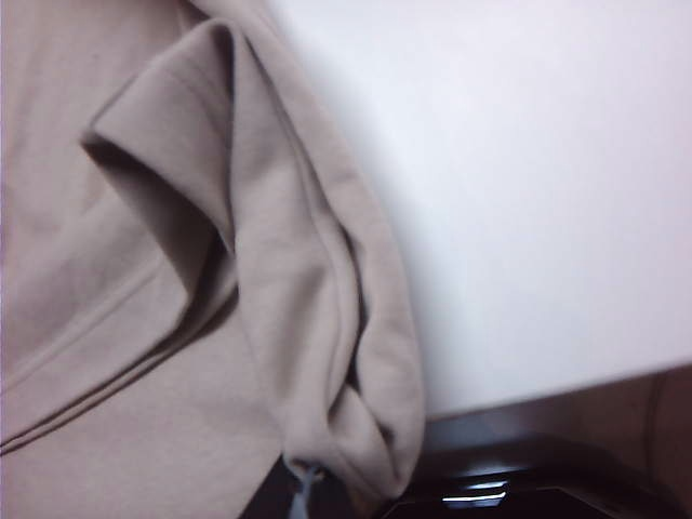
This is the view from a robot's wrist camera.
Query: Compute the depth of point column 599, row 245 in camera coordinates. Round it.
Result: That's 10 cm.
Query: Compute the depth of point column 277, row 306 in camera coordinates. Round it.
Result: That's 11 cm.
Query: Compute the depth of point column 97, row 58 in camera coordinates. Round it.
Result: That's 19 cm.
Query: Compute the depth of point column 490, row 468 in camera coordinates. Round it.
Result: That's 84 cm.
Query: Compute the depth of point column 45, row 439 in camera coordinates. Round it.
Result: That's 19 cm.
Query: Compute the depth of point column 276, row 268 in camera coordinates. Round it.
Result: That's 12 cm.
